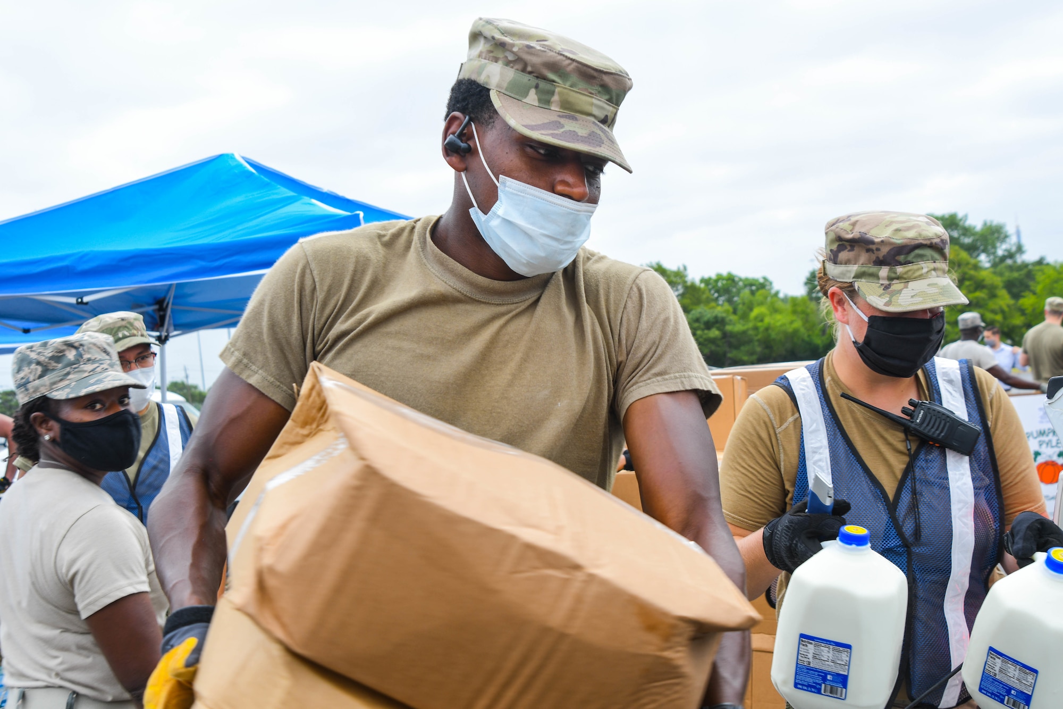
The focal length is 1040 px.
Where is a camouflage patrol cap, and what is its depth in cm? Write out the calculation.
Pixel: (549, 85)
Edges: (469, 32), (630, 168)
Size in the image = sqrt((630 - 469)^2 + (168 - 32)^2) = 211 px
Real size ≈ 25.0 cm
Distance from the camera = focal length * real size / size in the image = 1040 * 25.0 / 211 = 123.2 cm
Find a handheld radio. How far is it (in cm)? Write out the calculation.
Pixel: (931, 424)
Edges: (842, 393), (977, 440)
Size in the image = sqrt((977 - 842)^2 + (440 - 393)^2) = 143 px
Real size ≈ 21.2 cm
Distance from the camera = focal length * real size / size in the image = 1040 * 21.2 / 143 = 154.2 cm
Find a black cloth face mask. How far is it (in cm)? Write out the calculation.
Pixel: (898, 343)
Edges: (853, 346), (944, 335)
Size in the image = sqrt((944 - 853)^2 + (346 - 335)^2) = 92 px
Real size ≈ 14.1 cm
Distance from the camera = focal length * real size / size in the image = 1040 * 14.1 / 92 = 159.4 cm
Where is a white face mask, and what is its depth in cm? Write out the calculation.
Pixel: (530, 225)
Edges: (461, 179), (577, 251)
Size in the image = sqrt((577 - 461)^2 + (251 - 179)^2) = 137 px
Real size ≈ 16.6 cm
Distance from the camera = focal length * real size / size in the image = 1040 * 16.6 / 137 = 126.0 cm
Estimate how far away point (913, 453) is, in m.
1.558
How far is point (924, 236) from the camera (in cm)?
160.0
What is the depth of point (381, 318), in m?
1.218
